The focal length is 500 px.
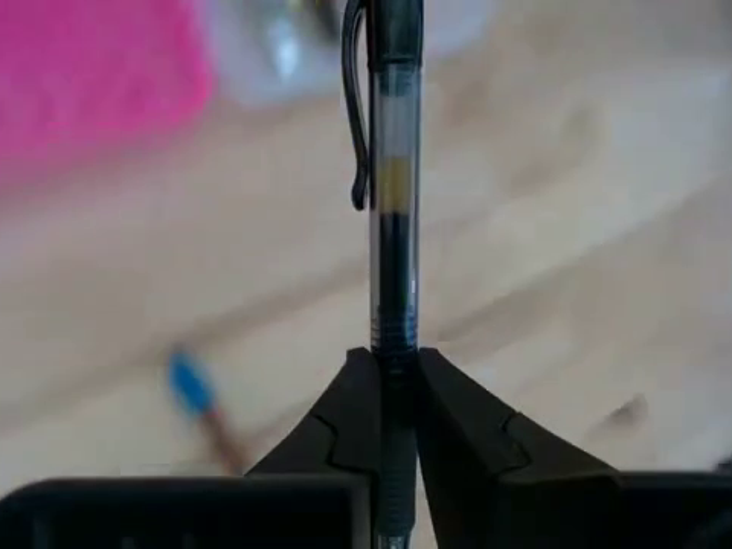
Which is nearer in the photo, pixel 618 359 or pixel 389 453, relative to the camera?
pixel 389 453

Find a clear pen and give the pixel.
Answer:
[395, 182]

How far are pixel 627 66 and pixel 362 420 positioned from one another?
1.148 feet

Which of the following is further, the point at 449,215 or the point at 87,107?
the point at 449,215

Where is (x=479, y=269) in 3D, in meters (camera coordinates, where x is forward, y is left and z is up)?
(0.268, -0.061, 0.003)

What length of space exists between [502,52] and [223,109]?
16.8 cm

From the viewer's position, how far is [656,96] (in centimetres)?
34.1

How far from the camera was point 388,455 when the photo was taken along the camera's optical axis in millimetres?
94

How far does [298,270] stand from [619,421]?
0.22 m

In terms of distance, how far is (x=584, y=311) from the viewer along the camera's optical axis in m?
0.30

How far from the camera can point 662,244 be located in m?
0.33

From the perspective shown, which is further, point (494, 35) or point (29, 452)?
point (494, 35)

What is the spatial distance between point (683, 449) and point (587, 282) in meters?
0.13

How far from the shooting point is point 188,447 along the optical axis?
0.655ft

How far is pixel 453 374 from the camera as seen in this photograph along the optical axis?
0.09m

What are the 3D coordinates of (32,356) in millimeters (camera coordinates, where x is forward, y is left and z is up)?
(180, 127, -31)

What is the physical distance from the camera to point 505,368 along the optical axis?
27.0cm

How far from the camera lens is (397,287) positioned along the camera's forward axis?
0.10 metres
